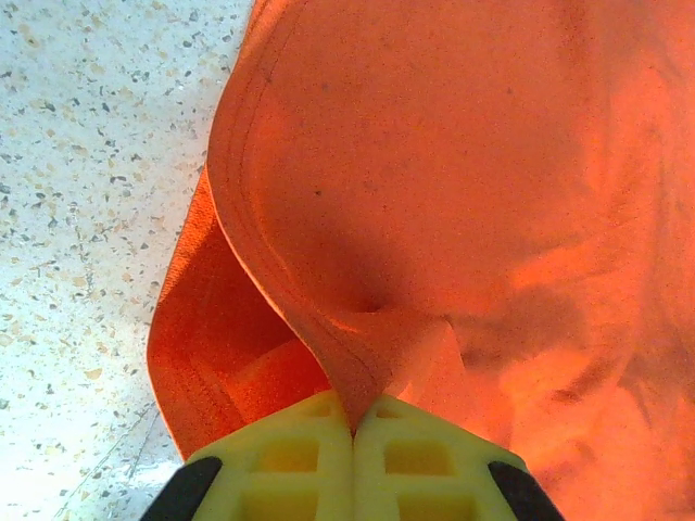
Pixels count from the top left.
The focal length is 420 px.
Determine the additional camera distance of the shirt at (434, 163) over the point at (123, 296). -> Approximately 70 millimeters.
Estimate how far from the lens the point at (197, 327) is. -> Approximately 171 millimeters.
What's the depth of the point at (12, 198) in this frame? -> Approximately 143 millimeters.
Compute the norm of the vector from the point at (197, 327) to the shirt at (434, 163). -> Approximately 147 millimeters.
